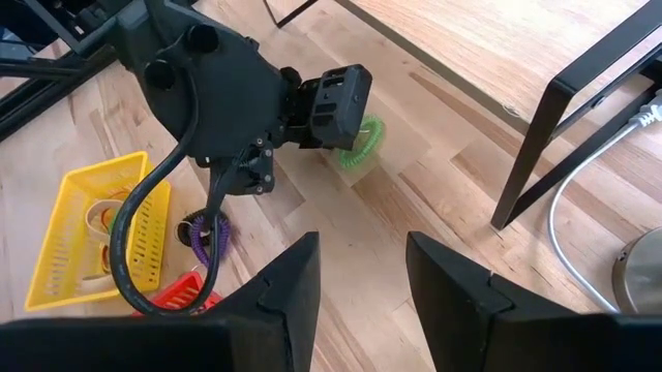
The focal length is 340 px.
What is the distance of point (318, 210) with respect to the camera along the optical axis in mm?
344

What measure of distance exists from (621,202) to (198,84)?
328 millimetres

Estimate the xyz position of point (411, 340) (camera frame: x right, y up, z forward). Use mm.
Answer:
(60, -125, 271)

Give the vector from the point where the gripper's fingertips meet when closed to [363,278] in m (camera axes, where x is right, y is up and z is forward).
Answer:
(0.013, -0.064, 0.193)

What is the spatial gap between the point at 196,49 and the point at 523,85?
17.5 centimetres

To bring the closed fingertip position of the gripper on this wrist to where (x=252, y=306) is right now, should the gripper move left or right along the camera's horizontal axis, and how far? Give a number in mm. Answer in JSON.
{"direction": "left", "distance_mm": 26}

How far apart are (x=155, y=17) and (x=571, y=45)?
0.735 feet

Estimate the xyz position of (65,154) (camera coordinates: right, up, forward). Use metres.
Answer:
(-0.401, 0.047, 0.489)

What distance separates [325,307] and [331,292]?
0.014 metres

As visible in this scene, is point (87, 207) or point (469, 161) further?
point (87, 207)

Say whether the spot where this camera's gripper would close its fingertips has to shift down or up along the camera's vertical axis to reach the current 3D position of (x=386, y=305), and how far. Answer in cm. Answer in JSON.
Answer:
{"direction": "down", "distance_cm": 8.4}

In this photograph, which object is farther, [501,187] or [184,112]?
[501,187]

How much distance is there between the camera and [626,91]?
30.7 centimetres

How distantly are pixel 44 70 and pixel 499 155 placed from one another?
669mm

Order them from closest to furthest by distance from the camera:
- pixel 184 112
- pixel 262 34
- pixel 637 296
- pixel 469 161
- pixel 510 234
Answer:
pixel 184 112
pixel 637 296
pixel 510 234
pixel 469 161
pixel 262 34

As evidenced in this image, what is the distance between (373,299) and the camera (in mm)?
292

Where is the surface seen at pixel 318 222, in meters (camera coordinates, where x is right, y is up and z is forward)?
(-0.020, -0.036, 0.338)

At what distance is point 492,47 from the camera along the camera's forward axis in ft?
0.623

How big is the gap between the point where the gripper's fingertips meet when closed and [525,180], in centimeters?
13.3

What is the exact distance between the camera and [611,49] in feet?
0.430

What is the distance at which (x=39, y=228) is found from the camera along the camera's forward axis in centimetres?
43.7

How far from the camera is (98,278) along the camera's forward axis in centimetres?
31.3

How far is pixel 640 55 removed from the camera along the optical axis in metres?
0.163

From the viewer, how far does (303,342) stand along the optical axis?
0.076 metres

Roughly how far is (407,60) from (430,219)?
0.198 metres

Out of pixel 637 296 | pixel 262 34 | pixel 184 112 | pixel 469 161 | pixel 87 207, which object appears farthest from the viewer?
pixel 262 34
